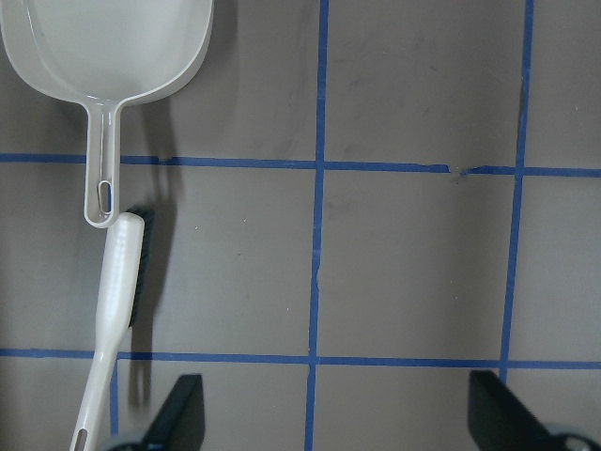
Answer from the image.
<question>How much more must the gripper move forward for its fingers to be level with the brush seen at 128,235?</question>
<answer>29.7 centimeters</answer>
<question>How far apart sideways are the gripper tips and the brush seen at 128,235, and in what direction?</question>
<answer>19.7 centimeters to the left</answer>
